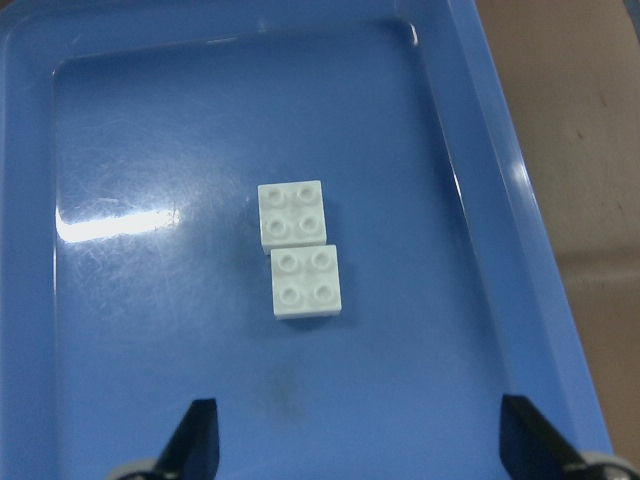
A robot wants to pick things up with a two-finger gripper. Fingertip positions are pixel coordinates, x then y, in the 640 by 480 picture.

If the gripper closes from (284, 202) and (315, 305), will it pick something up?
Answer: No

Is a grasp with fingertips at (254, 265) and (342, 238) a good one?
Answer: Yes

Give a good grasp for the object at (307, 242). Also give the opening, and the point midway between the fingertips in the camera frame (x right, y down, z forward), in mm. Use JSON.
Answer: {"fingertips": [[243, 258], [354, 246]], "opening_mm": 58, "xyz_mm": [-12, 6, 240]}

